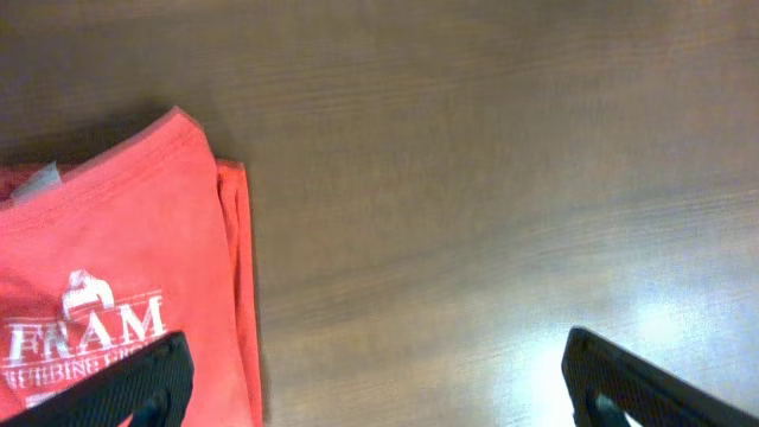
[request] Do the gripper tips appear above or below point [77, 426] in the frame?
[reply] above
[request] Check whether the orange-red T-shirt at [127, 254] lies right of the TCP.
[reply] no
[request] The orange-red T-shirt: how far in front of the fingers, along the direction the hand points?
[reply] 16.2 cm
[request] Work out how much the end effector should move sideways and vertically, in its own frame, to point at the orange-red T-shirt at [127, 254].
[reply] 18.1 cm left; 7.4 cm down
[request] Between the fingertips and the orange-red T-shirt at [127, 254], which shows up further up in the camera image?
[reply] the orange-red T-shirt at [127, 254]
